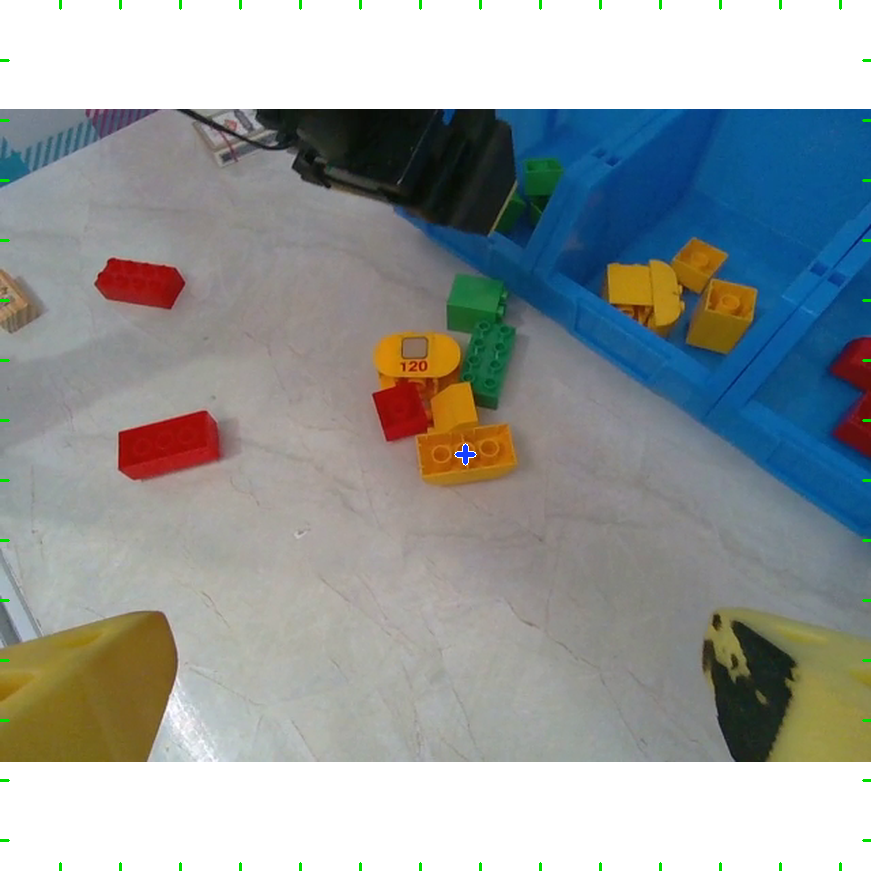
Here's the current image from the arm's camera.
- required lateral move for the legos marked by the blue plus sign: right
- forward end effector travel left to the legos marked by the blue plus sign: 25.5 cm
